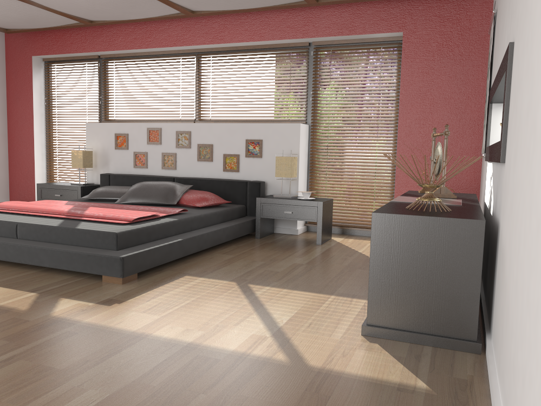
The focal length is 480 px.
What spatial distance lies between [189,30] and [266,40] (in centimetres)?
100

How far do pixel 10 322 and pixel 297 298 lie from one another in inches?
61.0

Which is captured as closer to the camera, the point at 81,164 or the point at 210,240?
the point at 210,240

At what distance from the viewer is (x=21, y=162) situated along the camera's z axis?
22.2ft

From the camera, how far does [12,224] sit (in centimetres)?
362

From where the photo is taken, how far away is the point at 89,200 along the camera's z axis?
5.29 metres

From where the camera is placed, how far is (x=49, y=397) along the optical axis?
5.55 feet

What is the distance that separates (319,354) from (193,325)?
2.24 feet

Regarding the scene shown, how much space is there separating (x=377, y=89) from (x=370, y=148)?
62 centimetres

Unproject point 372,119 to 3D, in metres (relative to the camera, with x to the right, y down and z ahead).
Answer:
(1.09, -0.89, 5.10)

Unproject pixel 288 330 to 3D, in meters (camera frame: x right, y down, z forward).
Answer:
(0.09, 0.63, 2.39)

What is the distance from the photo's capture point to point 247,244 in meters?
4.58

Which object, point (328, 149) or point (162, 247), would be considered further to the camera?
point (328, 149)

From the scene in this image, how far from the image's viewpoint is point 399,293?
7.50 ft

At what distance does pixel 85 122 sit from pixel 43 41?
1.19 meters

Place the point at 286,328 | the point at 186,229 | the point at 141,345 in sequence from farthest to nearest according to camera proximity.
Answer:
the point at 186,229, the point at 286,328, the point at 141,345

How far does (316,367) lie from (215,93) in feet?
14.3

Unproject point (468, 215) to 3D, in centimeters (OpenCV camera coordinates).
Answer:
(94, 6, 227)

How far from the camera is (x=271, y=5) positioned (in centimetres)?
486

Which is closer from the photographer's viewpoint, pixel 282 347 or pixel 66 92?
pixel 282 347

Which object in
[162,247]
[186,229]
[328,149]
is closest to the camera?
[162,247]

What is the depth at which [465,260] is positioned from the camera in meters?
2.16

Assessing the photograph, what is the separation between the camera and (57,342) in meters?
2.17
